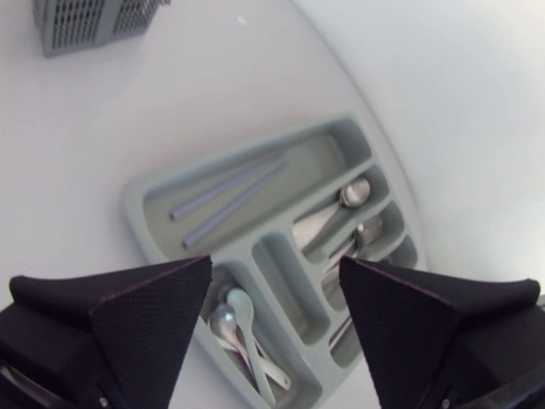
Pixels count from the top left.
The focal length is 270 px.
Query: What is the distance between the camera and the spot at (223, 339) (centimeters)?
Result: 21.8cm.
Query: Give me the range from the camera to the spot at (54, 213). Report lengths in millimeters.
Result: 166mm.
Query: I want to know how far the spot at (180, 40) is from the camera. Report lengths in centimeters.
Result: 29.8cm.
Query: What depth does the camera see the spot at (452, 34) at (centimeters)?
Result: 39.0cm.
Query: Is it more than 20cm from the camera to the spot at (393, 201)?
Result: Yes.
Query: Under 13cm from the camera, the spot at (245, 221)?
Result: No.
